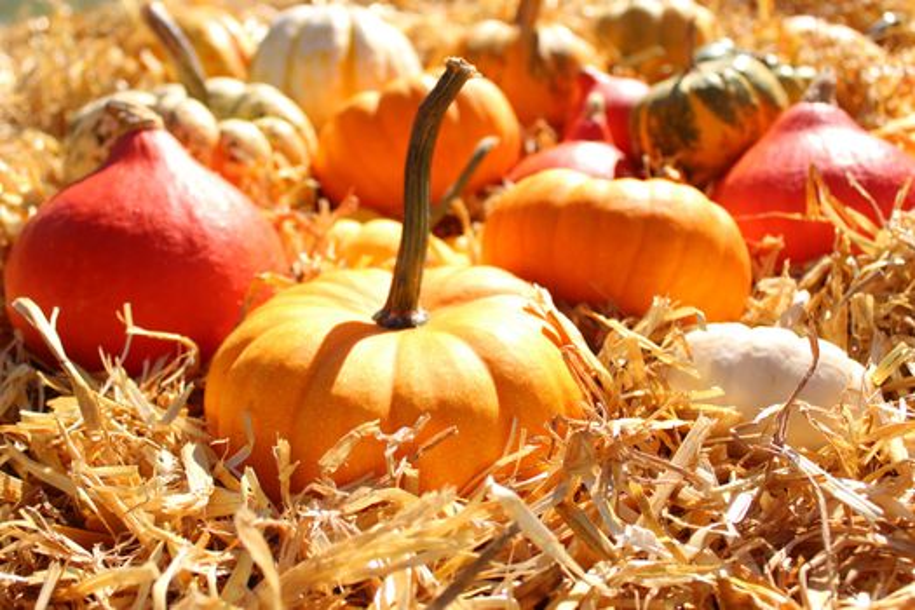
**Question:** Tell me the distance from the viewpoint to the red pumpkin at (581, 149).
a. 30.3 cm b. 127.5 cm c. 79.0 cm d. 48.9 cm
**Answer:** c

**Question:** Can you measure the white pumpkin at (772, 379) to the red pumpkin at (581, 149)?
a. 7.2 cm b. 13.3 cm c. 45.2 cm d. 24.5 cm
**Answer:** d

**Question:** Straight-line distance, the spot at pixel (602, 382) to the pumpkin stem at (417, 201)?
a. 4.2 cm b. 9.1 cm
**Answer:** b

**Question:** Estimate depth: the white pumpkin at (772, 379).
a. 118.8 cm b. 27.6 cm c. 57.2 cm
**Answer:** c

**Question:** Camera-to-pumpkin stem at (417, 201) range?
a. 96.4 cm b. 163.7 cm c. 33.4 cm d. 56.8 cm
**Answer:** d

**Question:** Compute the depth of the spot at pixel (269, 344) in camera coordinates.
a. 56.2 cm b. 26.1 cm c. 12.1 cm
**Answer:** a

